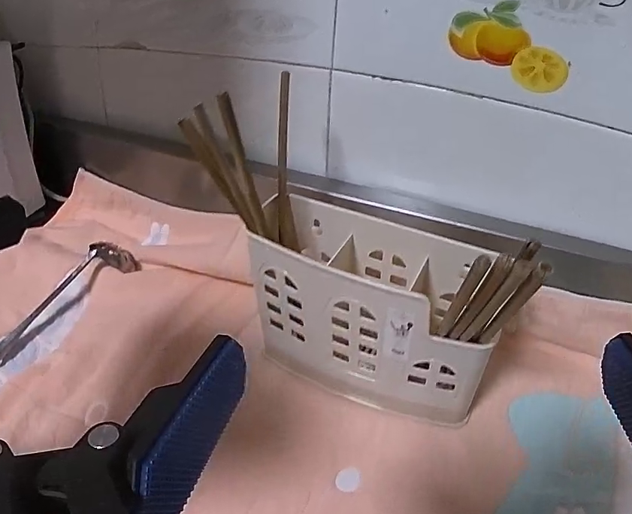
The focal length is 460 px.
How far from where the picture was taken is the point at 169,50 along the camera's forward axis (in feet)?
1.477

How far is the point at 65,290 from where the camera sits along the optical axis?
1.546 feet

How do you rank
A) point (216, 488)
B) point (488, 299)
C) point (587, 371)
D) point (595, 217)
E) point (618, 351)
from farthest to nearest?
point (587, 371) → point (595, 217) → point (216, 488) → point (488, 299) → point (618, 351)

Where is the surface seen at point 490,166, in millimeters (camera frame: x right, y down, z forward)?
(148, -77, 370)

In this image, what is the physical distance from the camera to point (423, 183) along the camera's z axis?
1.341 feet

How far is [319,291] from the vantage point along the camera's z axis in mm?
323

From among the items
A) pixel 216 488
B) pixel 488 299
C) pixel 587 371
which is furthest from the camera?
pixel 587 371

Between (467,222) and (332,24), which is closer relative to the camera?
(332,24)

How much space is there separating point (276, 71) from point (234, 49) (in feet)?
0.170

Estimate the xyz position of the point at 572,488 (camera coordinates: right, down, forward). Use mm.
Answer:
(190, 193, 295)

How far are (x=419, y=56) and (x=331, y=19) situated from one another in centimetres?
8.4

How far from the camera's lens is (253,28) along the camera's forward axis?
393mm

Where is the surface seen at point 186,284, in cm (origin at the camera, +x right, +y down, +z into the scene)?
(-14.1, 3.1, 48.9)

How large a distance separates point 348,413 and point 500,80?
29.8 centimetres

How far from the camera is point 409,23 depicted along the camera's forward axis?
33.0 cm

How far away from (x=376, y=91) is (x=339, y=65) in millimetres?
41

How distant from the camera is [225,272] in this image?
1.589ft

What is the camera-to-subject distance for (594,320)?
14.45 inches

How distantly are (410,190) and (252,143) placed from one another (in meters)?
0.172

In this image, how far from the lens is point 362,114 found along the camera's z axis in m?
0.396

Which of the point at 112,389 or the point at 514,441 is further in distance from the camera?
the point at 112,389

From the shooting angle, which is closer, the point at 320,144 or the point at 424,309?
the point at 424,309

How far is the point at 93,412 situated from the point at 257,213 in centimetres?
23.6
